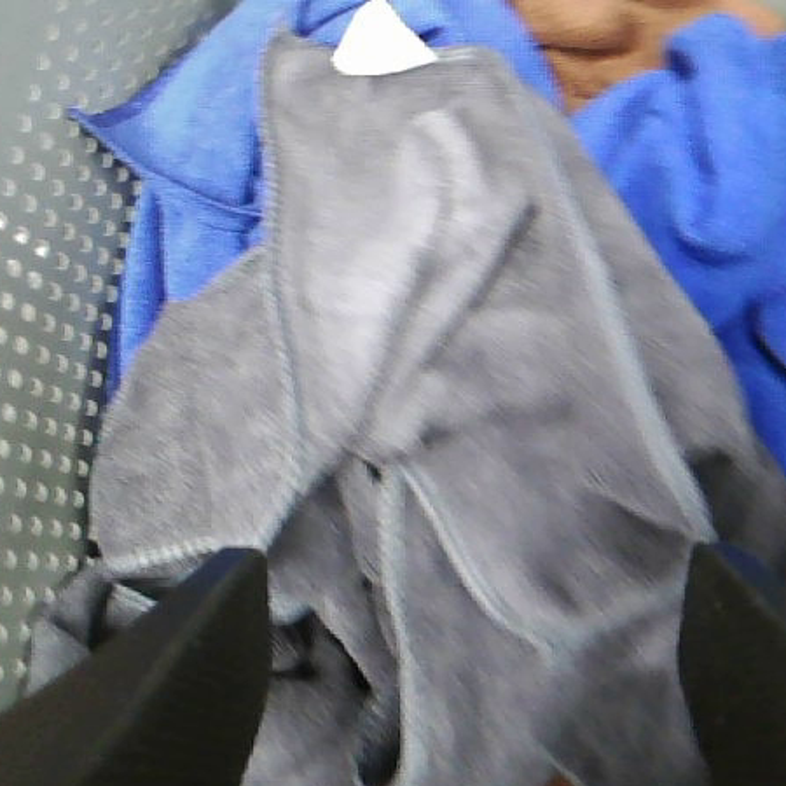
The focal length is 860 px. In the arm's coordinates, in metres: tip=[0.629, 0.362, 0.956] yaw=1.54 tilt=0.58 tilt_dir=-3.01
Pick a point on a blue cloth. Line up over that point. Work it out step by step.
Blue cloth: at (718, 149)
Where the gripper would land: (504, 589)
Offset right in the image ≈ 0.065 m
Offset up in the image ≈ 0.137 m
Image right, in the arm's axes = (cos(yaw), sin(yaw)) = (cos(1.54), sin(1.54)) = (0.031, 1.000)
Image up, in the arm's axes = (-sin(yaw), cos(yaw)) = (-1.000, 0.031)
Move = offset right * image right + offset up * image up = 0.065 * (0.031, 1.000) + 0.137 * (-1.000, 0.031) = (-0.135, 0.069) m
New position = tip + move = (0.629, 0.362) + (-0.135, 0.069) = (0.494, 0.431) m
Length of the move = sqrt((-0.135)^2 + 0.069^2) = 0.152 m
Lined up already (within 0.02 m)? 0.152 >= 0.02, so no
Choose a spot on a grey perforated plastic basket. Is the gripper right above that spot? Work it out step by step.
Grey perforated plastic basket: at (25, 201)
Where the gripper would land: (504, 589)
Offset right in the image ≈ -0.143 m
Offset up in the image ≈ 0.109 m
Image right, in the arm's axes = (cos(yaw), sin(yaw)) = (cos(1.54), sin(1.54)) = (0.031, 1.000)
Image up, in the arm's axes = (-sin(yaw), cos(yaw)) = (-1.000, 0.031)
Move = offset right * image right + offset up * image up = -0.143 * (0.031, 1.000) + 0.109 * (-1.000, 0.031) = (-0.113, -0.140) m
New position = tip + move = (0.629, 0.362) + (-0.113, -0.140) = (0.516, 0.222) m
Length of the move = sqrt((-0.113)^2 + (-0.140)^2) = 0.180 m
Lined up (within 0.02 m)? 0.180 >= 0.02, so no
